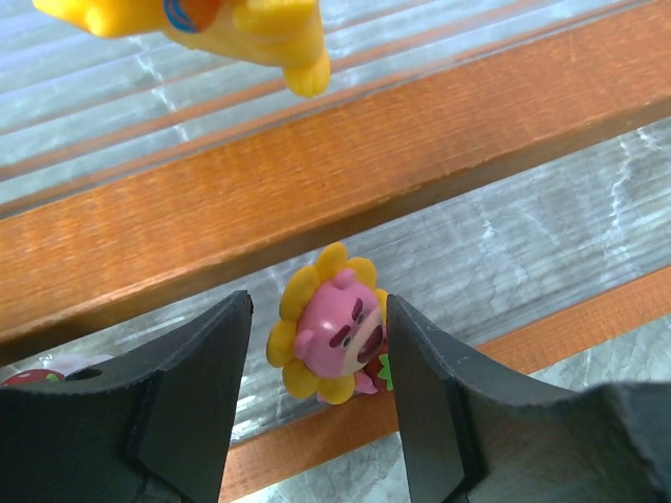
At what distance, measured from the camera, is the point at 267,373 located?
205 millimetres

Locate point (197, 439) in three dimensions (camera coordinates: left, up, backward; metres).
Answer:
(0.031, -0.043, -0.094)

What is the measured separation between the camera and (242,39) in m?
0.061

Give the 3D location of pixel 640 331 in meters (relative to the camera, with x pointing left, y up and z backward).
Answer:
(-0.157, -0.040, -0.208)

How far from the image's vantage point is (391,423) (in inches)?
6.90

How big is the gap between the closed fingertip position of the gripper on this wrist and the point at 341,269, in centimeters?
1.5

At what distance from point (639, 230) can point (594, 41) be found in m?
0.202

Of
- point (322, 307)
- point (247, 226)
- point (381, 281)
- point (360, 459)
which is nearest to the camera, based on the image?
point (247, 226)

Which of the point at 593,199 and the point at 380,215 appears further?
the point at 593,199

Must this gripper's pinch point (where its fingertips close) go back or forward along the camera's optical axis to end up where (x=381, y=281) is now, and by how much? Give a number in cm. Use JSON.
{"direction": "forward", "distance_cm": 7.2}

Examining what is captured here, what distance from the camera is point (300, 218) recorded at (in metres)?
0.061

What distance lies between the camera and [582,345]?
184mm

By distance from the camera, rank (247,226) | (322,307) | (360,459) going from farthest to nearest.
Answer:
(360,459) → (322,307) → (247,226)

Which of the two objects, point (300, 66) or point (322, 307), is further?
point (322, 307)

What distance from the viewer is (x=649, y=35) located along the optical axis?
7.1 centimetres

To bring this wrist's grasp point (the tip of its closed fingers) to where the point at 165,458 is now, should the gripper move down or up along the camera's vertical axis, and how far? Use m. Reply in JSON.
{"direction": "down", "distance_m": 0.021}

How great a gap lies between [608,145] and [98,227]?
282 millimetres

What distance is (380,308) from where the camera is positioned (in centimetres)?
15.3

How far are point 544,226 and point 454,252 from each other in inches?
2.14

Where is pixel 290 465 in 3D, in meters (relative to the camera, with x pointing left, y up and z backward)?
(0.018, -0.088, -0.170)

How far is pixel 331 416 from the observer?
0.176 metres

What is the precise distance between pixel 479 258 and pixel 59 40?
32.2cm

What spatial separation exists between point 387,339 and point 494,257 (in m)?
0.105

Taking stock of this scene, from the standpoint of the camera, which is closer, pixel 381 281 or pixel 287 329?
pixel 287 329

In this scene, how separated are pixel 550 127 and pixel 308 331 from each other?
9.6 cm

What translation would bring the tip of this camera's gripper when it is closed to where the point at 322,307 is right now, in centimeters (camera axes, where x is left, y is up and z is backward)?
(-0.2, 0.0, 1.0)

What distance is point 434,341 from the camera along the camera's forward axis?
9.8cm
